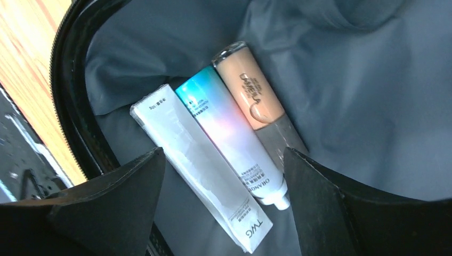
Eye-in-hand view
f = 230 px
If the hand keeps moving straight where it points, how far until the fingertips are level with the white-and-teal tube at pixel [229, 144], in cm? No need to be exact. 3 centimetres.
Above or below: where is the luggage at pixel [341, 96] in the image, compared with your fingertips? In the image, the luggage at pixel [341, 96] is above the fingertips.
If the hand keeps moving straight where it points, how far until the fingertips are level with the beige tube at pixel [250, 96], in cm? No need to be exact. 6 centimetres.
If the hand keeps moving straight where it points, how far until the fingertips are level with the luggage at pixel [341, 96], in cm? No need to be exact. 6 centimetres.
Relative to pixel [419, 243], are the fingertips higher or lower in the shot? In the shot, the fingertips appear higher than pixel [419, 243].
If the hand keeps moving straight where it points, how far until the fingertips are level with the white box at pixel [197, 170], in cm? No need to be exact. 1 centimetre.
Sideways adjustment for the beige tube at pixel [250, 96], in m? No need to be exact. Right 0.03 metres.
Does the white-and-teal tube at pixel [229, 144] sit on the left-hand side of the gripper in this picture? No.
